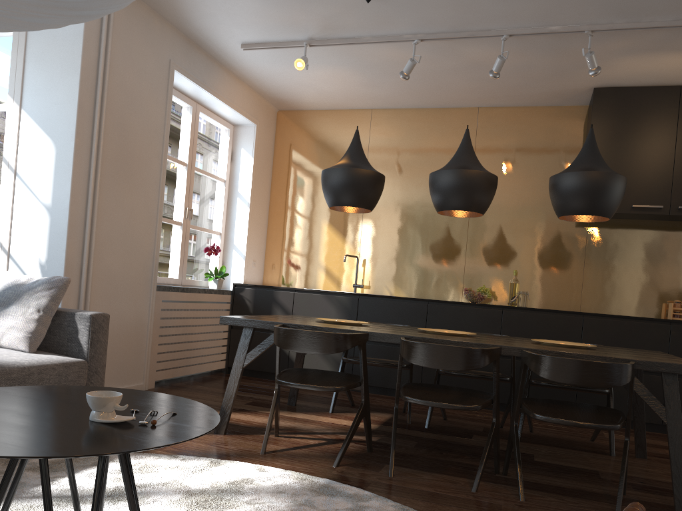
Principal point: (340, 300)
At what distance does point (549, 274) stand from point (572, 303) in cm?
34

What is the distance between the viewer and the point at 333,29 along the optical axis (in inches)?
169

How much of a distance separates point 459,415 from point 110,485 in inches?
114

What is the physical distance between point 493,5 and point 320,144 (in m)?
2.72

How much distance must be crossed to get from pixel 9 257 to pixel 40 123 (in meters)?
0.88

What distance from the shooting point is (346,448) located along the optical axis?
9.91ft

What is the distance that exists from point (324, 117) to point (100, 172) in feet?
9.63

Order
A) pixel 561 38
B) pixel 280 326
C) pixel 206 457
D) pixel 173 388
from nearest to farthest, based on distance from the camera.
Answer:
pixel 206 457
pixel 280 326
pixel 561 38
pixel 173 388

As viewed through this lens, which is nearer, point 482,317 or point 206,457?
point 206,457

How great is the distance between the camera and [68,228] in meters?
3.68

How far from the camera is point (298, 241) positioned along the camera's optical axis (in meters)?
6.25

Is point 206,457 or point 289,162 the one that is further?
point 289,162

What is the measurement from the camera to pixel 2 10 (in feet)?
4.56

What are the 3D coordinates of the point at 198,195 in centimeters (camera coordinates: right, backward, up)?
(-1252, -5163, 911)

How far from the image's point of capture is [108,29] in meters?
3.83

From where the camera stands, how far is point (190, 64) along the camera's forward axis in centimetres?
476

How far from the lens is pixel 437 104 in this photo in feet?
18.8

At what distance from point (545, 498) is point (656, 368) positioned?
0.79 m

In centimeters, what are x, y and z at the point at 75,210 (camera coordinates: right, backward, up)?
(-167, -371, 56)

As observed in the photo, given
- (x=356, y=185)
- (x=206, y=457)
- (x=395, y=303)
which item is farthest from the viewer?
(x=395, y=303)

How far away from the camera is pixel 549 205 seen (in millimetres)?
5492

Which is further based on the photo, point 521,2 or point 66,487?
point 521,2

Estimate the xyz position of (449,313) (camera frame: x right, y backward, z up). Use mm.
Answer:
(935, -5058, -120)
